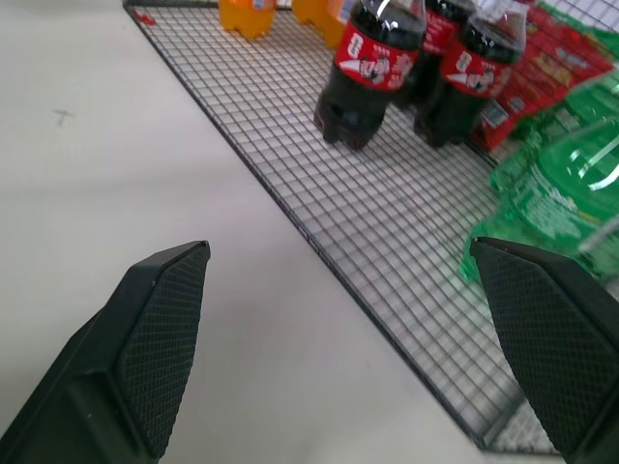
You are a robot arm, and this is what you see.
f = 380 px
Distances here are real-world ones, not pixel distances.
spatial distance the spot at x=253, y=42 to the spot at x=513, y=20 - 25.8cm
farther target (the spot at x=513, y=20, the spot at x=45, y=120) - the spot at x=513, y=20
real distance the spot at x=45, y=120 to the spot at x=595, y=199 - 35.0cm
distance from the spot at x=262, y=184 to the spot at x=192, y=89 - 12.0cm
the spot at x=595, y=199 depth value - 21.6cm
